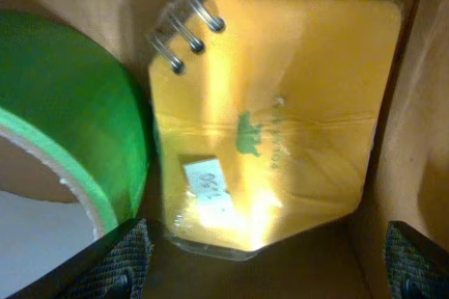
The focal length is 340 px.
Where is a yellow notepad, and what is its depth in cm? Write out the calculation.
Position in the image: (267, 110)
Opposite edges: (155, 117), (374, 127)
Span in the image = √((374 − 155)² + (127 − 117)²) = 219 px
Actual span ≈ 7.4 cm
Distance = focal length × actual span ÷ span in the image = 340 × 7.4 ÷ 219 = 11.5 cm
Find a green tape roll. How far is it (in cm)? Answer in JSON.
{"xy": [36, 85], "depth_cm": 8.1}
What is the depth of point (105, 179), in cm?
8.6
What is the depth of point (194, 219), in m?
0.114
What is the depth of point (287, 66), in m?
0.104
